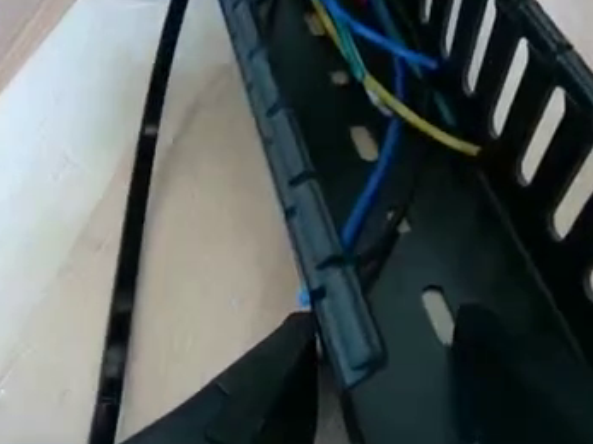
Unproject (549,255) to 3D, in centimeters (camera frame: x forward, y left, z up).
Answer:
(11.2, -5.3, -0.7)

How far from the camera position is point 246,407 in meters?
0.07

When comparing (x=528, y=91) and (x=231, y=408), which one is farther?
(x=528, y=91)

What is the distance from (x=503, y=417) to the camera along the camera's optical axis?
3.19 inches

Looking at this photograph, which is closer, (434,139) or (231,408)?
(231,408)

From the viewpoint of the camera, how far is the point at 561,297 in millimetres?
110

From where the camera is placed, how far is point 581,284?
0.10 meters

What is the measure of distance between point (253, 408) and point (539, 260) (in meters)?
0.08

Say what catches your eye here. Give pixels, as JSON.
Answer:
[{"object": "cables", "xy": [358, 53]}]

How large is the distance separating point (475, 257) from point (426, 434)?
4.0cm

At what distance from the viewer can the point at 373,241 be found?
0.12 m

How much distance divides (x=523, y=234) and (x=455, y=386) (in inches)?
1.50

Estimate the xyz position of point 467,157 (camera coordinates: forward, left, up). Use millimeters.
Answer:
(131, -41, 15)

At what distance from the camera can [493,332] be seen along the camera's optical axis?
91 millimetres

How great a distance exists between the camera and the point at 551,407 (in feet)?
0.22

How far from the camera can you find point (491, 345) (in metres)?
0.09

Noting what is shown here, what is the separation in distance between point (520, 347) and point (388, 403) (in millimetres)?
29
